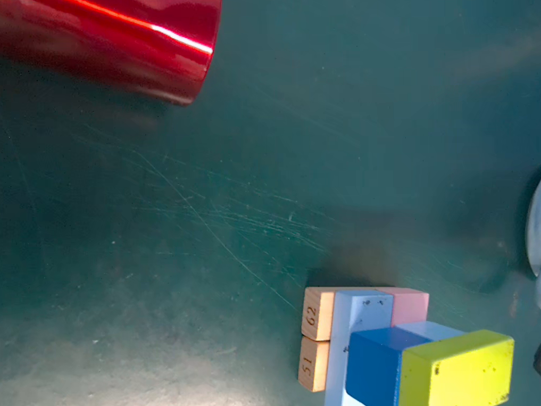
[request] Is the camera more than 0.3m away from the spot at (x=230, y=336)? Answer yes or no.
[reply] no
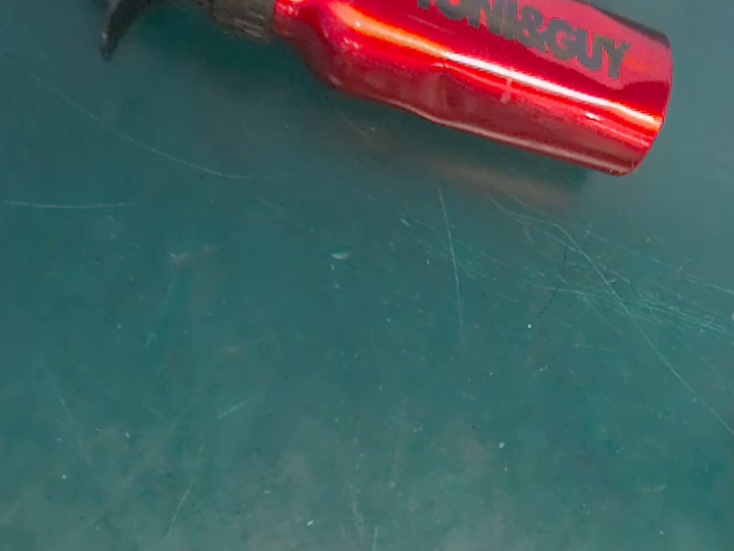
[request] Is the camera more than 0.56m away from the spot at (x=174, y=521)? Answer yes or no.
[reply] no
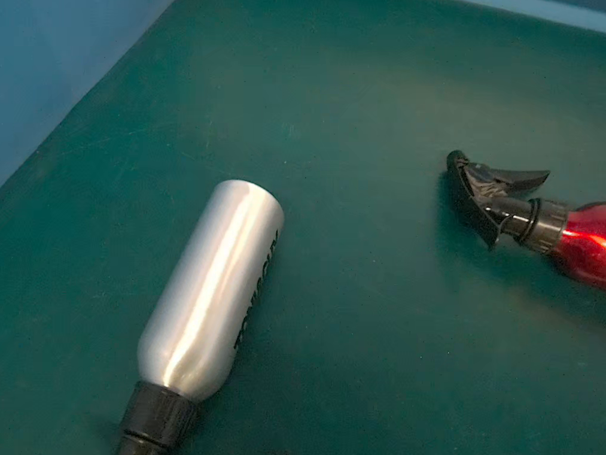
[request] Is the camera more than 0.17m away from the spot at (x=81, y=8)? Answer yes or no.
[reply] yes
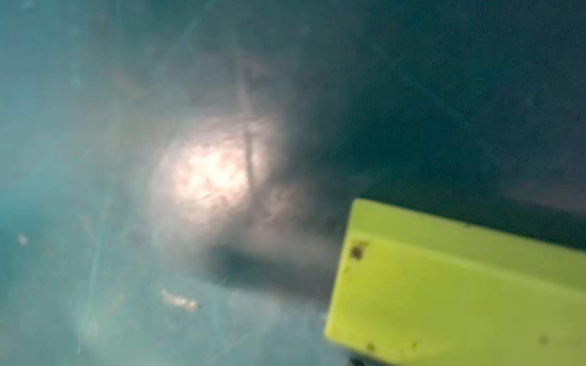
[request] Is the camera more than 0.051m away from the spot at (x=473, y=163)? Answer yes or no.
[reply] yes
